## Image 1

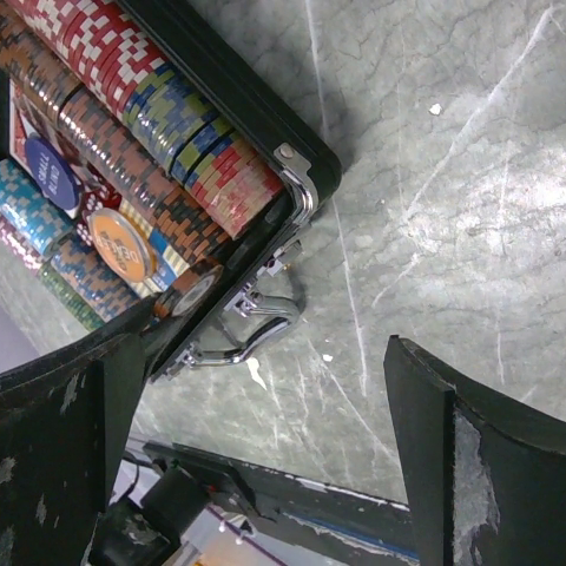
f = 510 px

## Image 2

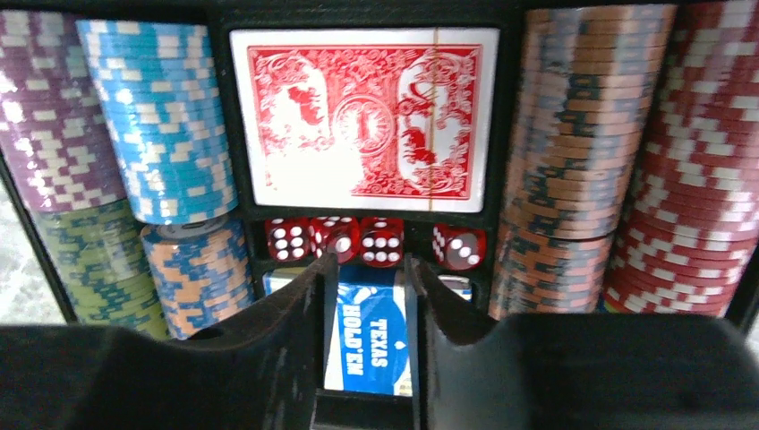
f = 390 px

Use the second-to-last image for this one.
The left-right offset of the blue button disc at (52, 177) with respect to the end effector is 14 cm left.
